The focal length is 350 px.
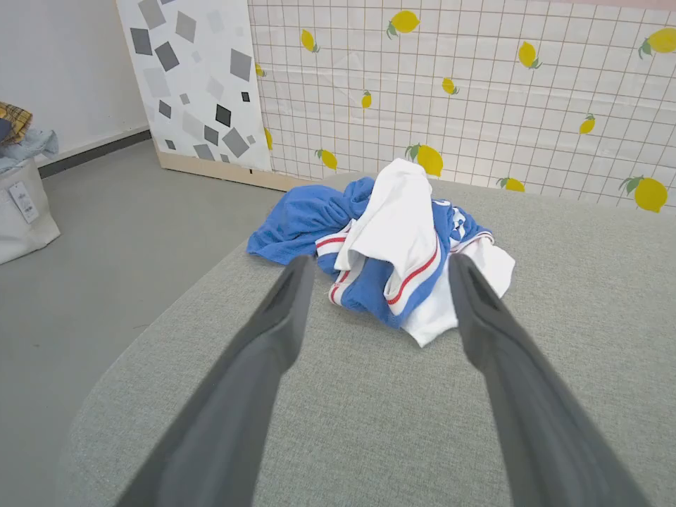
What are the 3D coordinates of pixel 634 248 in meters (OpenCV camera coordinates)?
(0.320, -0.005, 0.337)

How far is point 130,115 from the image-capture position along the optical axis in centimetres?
168.9

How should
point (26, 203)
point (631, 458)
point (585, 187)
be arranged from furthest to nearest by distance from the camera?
point (26, 203) → point (585, 187) → point (631, 458)

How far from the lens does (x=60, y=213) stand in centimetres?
124.2

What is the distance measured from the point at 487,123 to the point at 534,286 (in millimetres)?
727

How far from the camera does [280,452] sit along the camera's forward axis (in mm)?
218

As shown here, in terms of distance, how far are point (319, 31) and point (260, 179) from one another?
556mm

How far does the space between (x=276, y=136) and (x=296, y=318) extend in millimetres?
1163

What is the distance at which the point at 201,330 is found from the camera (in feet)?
1.002

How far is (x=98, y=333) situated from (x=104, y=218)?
1.835ft

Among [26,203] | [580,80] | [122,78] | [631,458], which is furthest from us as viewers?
[122,78]

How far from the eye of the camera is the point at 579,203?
1.450 ft

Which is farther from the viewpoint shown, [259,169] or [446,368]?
[259,169]

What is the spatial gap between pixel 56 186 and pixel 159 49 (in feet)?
2.380

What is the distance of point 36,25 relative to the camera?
1.252m

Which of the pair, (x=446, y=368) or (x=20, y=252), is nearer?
(x=446, y=368)

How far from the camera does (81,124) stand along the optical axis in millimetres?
1525

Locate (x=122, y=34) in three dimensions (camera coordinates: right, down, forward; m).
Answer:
(-0.946, -0.963, 1.501)

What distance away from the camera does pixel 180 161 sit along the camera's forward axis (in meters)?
1.406

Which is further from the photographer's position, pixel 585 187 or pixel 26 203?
pixel 26 203

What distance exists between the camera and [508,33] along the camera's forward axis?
747mm

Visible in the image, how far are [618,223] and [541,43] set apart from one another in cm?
58.6

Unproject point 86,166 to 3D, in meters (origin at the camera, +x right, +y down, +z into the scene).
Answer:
(-1.122, -0.392, 1.582)
